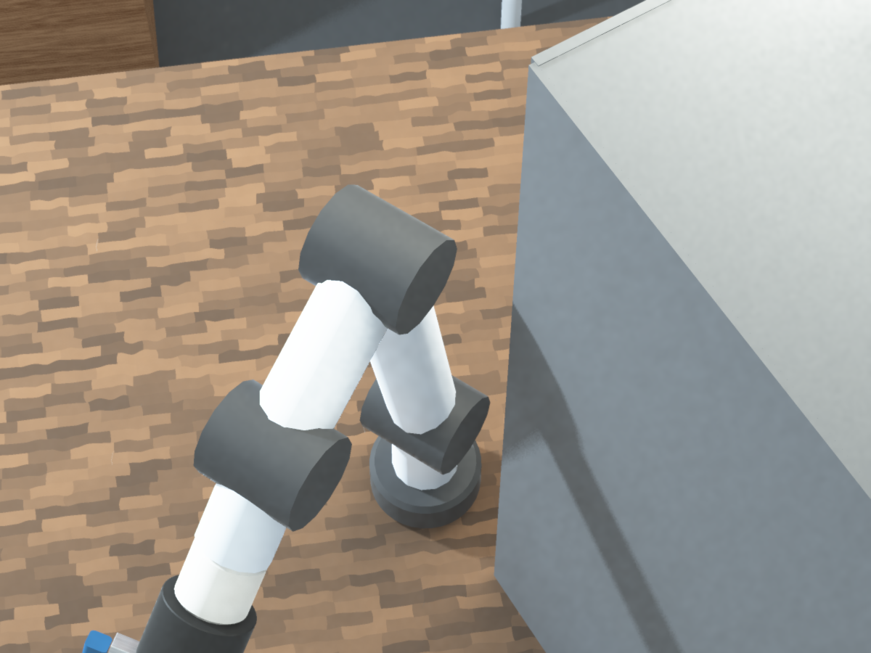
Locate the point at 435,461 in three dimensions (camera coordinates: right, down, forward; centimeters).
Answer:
(0.0, 9.6, 145.8)

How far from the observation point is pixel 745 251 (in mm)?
941

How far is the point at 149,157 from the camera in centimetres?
173.5

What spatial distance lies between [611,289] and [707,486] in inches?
4.46

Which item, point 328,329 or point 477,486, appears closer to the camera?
point 328,329

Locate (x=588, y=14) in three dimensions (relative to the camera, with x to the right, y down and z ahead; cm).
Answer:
(22.3, -45.5, 297.4)

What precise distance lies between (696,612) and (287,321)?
58.8cm

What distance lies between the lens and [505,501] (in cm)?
141.5

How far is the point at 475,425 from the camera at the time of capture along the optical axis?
1.485m

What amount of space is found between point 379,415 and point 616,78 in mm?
524

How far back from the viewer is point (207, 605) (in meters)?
1.247

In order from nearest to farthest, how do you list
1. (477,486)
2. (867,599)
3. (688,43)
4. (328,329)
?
(867,599) → (688,43) → (328,329) → (477,486)

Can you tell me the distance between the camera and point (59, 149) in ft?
5.706

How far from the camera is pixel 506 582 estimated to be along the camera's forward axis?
1520 millimetres

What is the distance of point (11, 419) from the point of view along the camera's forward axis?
1610mm

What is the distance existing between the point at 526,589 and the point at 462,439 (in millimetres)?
119

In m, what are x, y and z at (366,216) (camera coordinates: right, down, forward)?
(-0.041, -0.065, 1.201)

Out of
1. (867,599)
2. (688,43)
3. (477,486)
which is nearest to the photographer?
(867,599)

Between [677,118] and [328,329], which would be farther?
[328,329]

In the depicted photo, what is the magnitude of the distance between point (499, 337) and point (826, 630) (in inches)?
26.84

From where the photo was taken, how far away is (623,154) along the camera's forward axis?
3.176ft

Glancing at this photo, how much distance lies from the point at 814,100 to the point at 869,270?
0.321ft
